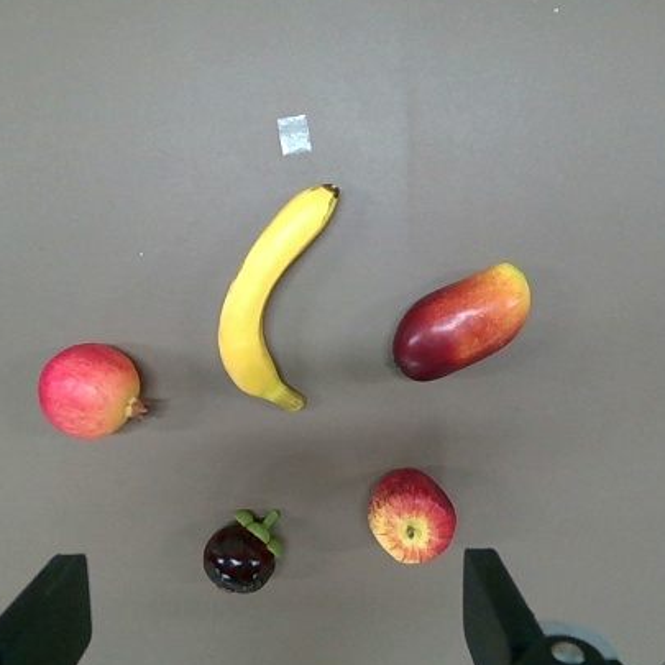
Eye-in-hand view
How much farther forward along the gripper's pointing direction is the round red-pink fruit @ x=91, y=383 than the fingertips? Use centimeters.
33.5 cm

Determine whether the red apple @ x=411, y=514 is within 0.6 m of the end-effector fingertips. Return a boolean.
True

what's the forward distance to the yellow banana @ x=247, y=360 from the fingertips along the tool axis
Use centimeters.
36.1 cm

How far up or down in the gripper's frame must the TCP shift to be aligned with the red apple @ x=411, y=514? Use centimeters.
Down 11.7 cm

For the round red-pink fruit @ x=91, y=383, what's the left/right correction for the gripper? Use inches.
Left 6.7 in

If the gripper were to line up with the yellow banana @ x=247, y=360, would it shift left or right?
Left

